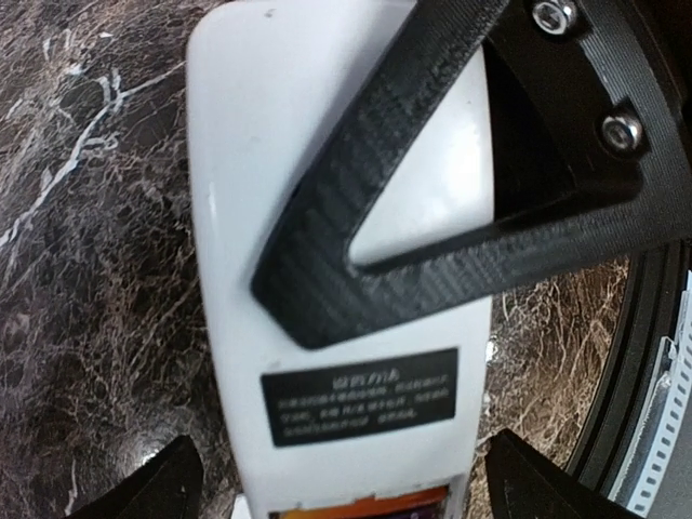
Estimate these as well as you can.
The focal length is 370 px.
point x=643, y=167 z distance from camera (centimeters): 4.4
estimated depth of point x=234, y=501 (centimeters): 14.0
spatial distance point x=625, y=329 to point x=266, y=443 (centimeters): 24.4
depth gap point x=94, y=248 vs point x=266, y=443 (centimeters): 8.7
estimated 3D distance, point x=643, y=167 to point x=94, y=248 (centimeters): 19.8
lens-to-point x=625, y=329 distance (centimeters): 19.4
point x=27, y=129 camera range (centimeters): 15.5
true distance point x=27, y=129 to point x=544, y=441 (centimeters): 34.8
